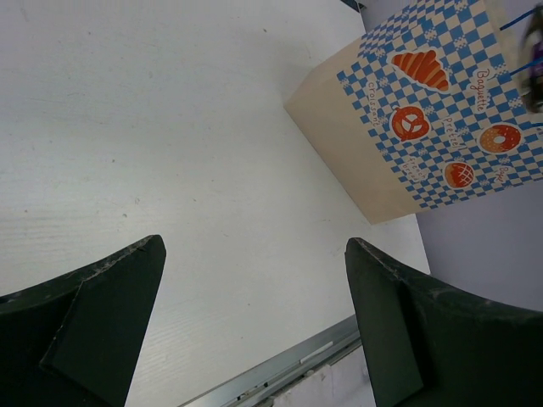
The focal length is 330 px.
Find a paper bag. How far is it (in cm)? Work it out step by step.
Pixel: (413, 114)
Endpoints: (306, 136), (513, 80)
Apparent size = sqrt((513 - 306)**2 + (136 - 80)**2) = 214 px
Actual size ~ 27.8 cm
Depth = focal length * actual size / apparent size = 330 * 27.8 / 214 = 42.9 cm
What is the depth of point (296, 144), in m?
0.530
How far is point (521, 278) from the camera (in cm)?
69.4
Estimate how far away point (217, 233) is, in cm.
39.1
